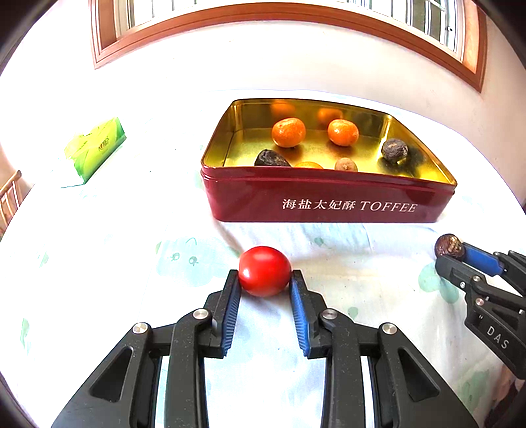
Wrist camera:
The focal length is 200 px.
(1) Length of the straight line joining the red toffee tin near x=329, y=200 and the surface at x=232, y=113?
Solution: ~179 mm.
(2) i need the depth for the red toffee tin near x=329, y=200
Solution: ~142 mm.
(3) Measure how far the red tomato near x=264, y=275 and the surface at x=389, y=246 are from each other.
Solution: ~110 mm.
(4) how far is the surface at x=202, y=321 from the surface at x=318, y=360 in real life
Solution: ~73 mm.
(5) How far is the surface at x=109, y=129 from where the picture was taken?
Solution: ~244 mm.
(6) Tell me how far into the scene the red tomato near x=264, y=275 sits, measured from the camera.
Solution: ~106 mm.
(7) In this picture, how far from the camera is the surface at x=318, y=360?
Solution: ~95 mm.
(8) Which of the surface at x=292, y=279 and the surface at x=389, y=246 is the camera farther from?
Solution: The surface at x=389, y=246.
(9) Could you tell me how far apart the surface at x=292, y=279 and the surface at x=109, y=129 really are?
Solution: ~366 mm.
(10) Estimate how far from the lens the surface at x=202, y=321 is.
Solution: ~71 mm.
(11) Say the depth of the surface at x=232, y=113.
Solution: ~234 mm.
